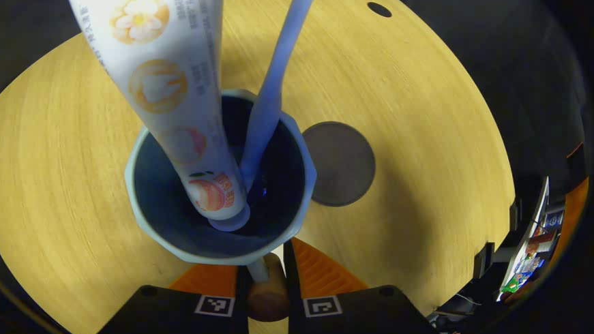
**How far away from the viewer does the point at (258, 133) sit? (in inches) Return JSON.**
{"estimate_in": 3.4}

**Quick one: depth of the point at (376, 16)? (in inches) Return JSON.**
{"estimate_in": 10.6}

**If I'm looking through this camera, how far away is the point at (359, 251)? (in inches) Return JSON.**
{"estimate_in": 8.6}

